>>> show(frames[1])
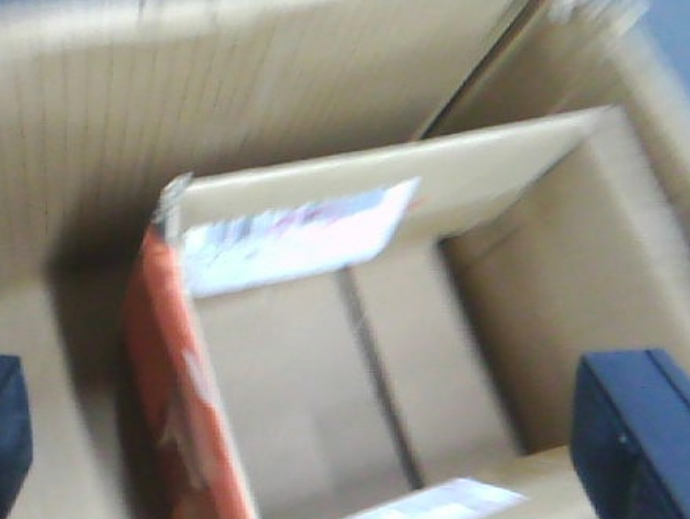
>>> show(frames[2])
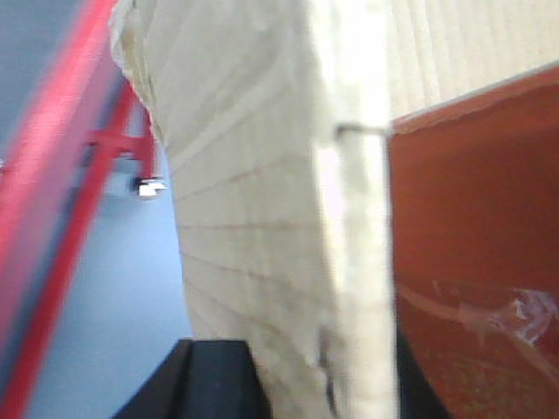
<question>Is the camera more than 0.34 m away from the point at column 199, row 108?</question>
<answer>No</answer>
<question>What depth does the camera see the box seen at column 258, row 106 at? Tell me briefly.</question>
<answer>Its depth is about 0.10 m.</answer>
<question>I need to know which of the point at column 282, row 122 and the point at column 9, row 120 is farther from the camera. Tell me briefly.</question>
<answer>The point at column 9, row 120 is further.</answer>
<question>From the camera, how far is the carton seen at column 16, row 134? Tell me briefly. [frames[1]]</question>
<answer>About 0.29 m.</answer>
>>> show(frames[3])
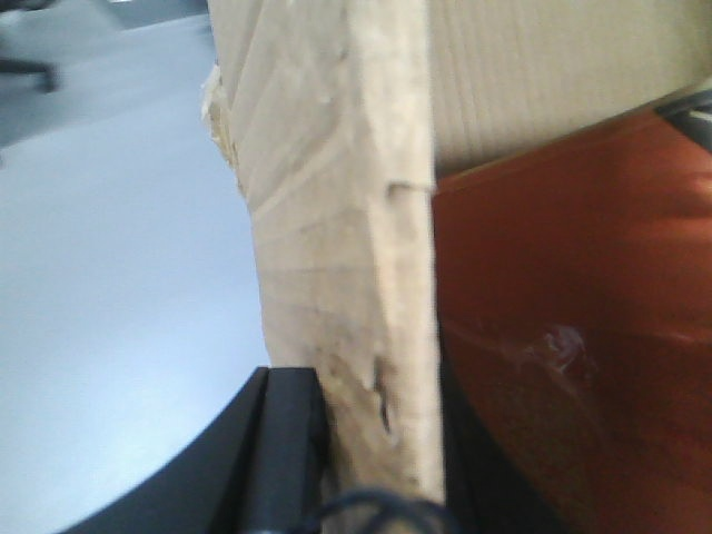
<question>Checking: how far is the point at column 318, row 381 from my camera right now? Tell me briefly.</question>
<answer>About 0.11 m from the camera.</answer>
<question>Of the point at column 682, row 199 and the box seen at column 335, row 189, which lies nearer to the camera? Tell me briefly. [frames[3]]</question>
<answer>The box seen at column 335, row 189 is closer.</answer>
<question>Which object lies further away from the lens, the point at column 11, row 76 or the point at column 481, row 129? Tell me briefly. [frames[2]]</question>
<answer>the point at column 11, row 76</answer>
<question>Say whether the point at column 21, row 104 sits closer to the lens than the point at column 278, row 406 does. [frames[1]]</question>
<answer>Yes</answer>
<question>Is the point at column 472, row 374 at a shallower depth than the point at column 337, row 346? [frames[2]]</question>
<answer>No</answer>
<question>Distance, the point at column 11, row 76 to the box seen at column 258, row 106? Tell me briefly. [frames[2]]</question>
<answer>Around 0.64 m, point to point.</answer>
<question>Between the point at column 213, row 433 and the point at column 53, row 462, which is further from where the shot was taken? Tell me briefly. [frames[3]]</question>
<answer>The point at column 53, row 462, it's more distant.</answer>
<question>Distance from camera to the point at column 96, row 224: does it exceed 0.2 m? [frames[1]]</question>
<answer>Yes</answer>
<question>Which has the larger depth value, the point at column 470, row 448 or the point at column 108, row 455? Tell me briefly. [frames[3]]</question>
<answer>The point at column 108, row 455 sits farther back.</answer>
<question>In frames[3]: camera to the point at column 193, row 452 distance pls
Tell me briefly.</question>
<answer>Close to 0.08 m.</answer>
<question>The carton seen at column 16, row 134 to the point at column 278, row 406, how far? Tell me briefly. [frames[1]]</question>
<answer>About 0.19 m.</answer>
